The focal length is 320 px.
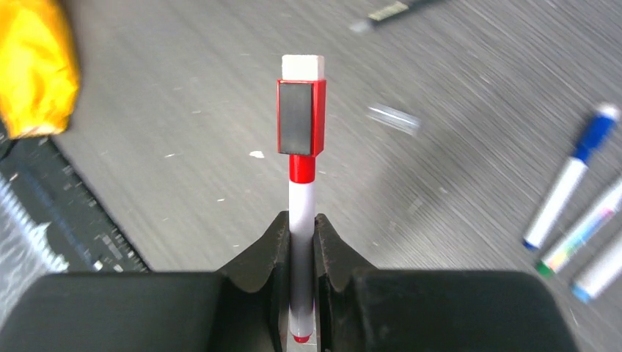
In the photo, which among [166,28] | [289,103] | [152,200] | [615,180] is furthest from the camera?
[152,200]

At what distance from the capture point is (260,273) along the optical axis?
78 millimetres

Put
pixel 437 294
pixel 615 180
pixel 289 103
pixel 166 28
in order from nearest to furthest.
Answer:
1. pixel 437 294
2. pixel 289 103
3. pixel 615 180
4. pixel 166 28

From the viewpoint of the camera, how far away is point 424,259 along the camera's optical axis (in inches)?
10.50

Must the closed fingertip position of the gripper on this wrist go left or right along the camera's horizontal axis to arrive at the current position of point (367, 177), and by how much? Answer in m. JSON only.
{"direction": "right", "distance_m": 0.055}

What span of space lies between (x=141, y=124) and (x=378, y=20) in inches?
10.63

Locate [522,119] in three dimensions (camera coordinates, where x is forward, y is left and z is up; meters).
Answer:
(0.236, -0.162, 0.046)

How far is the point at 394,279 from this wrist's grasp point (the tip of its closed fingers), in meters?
0.117

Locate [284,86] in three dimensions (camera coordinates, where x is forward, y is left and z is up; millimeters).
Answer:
(96, 7, 28)

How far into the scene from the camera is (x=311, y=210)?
0.363ft

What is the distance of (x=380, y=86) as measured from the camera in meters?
0.268

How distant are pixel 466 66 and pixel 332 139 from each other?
120mm

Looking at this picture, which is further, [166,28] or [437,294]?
[166,28]

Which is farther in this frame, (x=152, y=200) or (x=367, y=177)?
(x=152, y=200)

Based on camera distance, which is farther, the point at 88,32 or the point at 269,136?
the point at 88,32

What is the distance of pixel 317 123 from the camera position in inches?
3.81

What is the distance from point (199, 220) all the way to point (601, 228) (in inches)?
13.57

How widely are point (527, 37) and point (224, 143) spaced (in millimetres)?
270

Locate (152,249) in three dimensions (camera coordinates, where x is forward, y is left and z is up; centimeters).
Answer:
(36.2, 17.7, -8.0)

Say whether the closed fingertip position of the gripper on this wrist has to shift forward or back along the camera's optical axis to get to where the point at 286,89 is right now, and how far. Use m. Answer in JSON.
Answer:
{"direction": "back", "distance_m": 0.054}

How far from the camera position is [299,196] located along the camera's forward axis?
10.8cm

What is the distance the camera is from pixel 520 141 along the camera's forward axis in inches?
9.36

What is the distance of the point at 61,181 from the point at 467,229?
470 millimetres

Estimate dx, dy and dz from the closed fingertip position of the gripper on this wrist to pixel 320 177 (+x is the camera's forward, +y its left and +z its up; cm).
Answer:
(14.1, -1.6, 2.1)

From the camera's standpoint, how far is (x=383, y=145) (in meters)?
0.270

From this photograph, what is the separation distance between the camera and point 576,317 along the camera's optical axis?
235mm

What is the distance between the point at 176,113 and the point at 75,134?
158 millimetres
